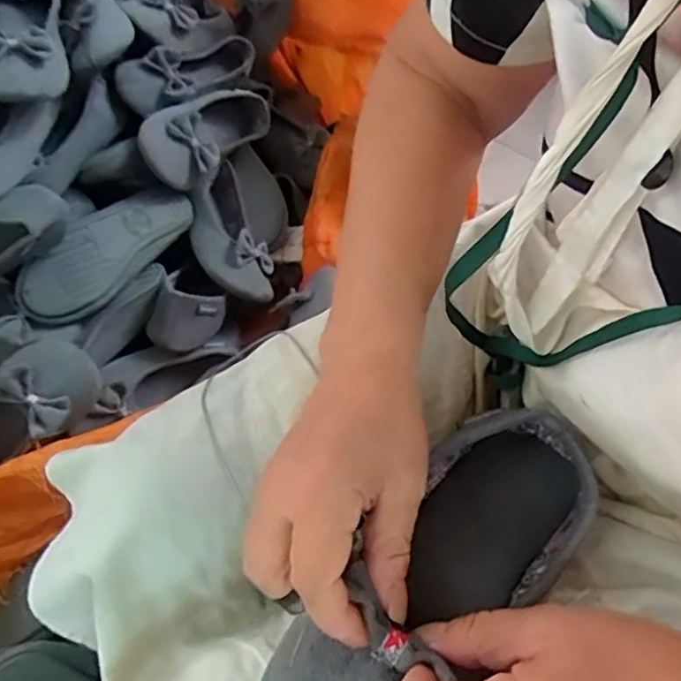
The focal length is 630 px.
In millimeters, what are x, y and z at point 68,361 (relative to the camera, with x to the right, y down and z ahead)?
(-293, 23, 691)

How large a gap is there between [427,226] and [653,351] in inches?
5.77

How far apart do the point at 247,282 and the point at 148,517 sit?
0.512 m

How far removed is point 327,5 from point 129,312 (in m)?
0.562

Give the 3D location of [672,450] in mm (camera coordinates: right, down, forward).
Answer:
(136, 45, 252)

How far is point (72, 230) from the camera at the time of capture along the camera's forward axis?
75.9 centimetres

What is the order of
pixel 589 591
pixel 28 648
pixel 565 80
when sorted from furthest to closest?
pixel 28 648, pixel 589 591, pixel 565 80

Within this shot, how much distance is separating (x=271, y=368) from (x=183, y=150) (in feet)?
1.674

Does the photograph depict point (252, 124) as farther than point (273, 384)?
Yes

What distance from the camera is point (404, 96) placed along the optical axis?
0.355m

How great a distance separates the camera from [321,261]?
86.0 cm

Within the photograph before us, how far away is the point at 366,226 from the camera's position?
35.5cm

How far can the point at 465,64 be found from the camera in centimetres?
34.9

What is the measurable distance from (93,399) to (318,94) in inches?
26.93

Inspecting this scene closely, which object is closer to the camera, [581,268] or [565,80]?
[565,80]

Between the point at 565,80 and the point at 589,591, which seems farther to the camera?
the point at 589,591

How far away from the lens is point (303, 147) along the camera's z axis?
1013mm

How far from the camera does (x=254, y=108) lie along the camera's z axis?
0.907 meters

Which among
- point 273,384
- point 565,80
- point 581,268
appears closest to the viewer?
point 565,80

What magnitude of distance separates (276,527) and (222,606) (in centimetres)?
16.4

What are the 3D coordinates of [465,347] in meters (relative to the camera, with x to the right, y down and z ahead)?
(0.083, 0.005, 0.412)

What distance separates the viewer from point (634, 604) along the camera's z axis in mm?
333

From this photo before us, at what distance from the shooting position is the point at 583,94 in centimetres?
21.2
